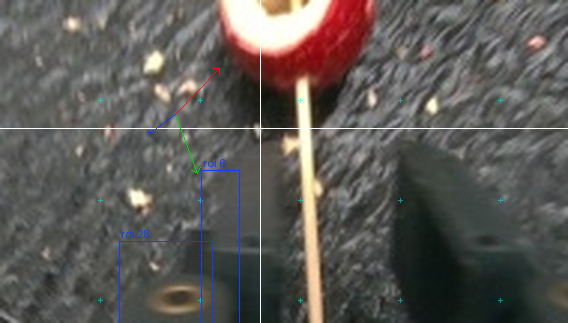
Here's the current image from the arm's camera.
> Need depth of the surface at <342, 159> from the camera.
13.8 centimetres
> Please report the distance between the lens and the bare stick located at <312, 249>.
10.6 centimetres
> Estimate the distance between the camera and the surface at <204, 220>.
12.8 centimetres
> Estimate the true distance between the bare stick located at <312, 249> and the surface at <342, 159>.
3.6 centimetres
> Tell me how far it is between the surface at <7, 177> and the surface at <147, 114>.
3.1 centimetres
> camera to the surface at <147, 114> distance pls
13.7 centimetres
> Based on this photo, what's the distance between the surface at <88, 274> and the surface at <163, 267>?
1.4 centimetres
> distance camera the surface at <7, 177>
12.3 centimetres
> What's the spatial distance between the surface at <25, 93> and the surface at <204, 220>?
4.5 centimetres
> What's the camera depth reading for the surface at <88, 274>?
11.7 centimetres
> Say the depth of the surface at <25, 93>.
13.2 centimetres
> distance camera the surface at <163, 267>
12.1 centimetres
